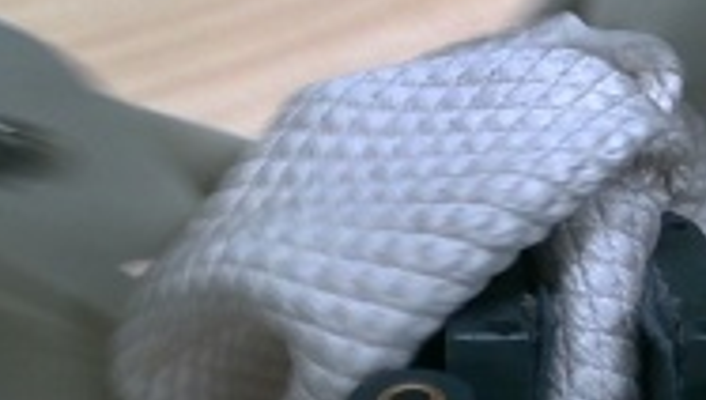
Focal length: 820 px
1. Taking depth into account, what's the distance between the spot at (537,269) and the spot at (186,54)?
Approx. 7.5 in.
2. Let me check the distance from the spot at (281,50) to the spot at (598,118).
Approx. 7.0 in.
3. closer to camera: the spot at (530,333) or the spot at (186,54)?
The spot at (530,333).
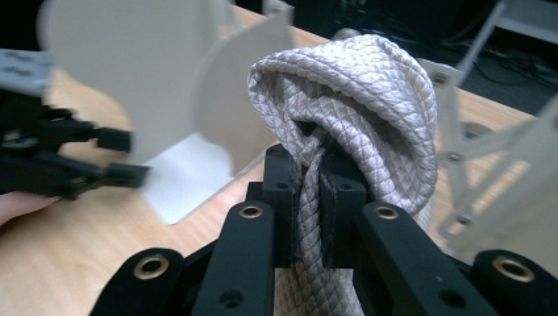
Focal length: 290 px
4. Taking depth into account, what's the distance between the spot at (253,224) and the spot at (96,57)?
Approx. 8.5 in.
5. Let me check the distance from the spot at (203,203) to the spot at (449,208).
Approx. 9.4 in.
6. closer to camera: the spot at (449,208) or the spot at (253,224)?
The spot at (253,224).
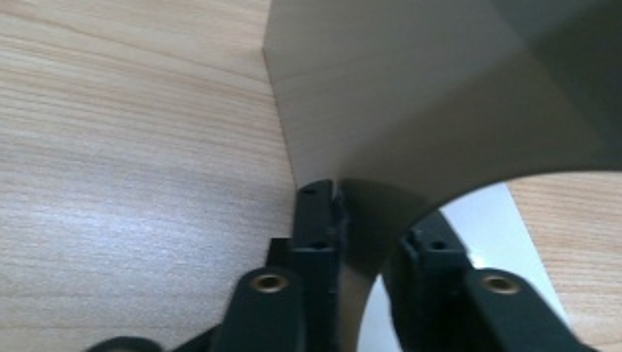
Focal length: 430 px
7. Taking depth into account, what's the distance between the spot at (67,138) and the spot at (16,207)?
Approx. 1.0 in.
8. Let me check the distance from the spot at (176,73) to the spot at (404,130).
Approx. 4.2 in.
9. closer to camera: the spot at (16,207) or the spot at (176,73)?
The spot at (16,207).
